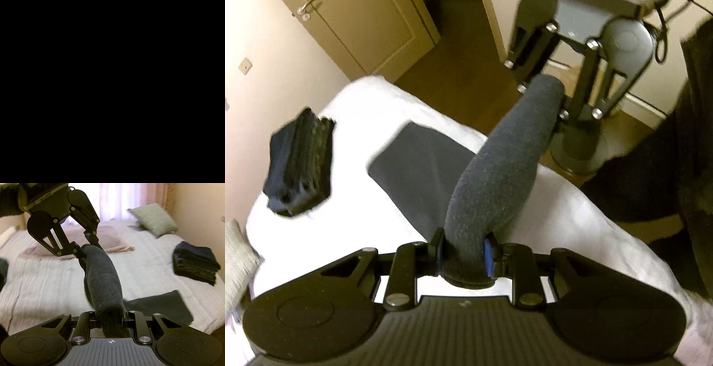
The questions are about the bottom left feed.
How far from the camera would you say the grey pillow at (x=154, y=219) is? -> 84.4 cm
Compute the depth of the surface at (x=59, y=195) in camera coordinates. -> 18.6 cm
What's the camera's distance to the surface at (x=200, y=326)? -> 27.8 cm
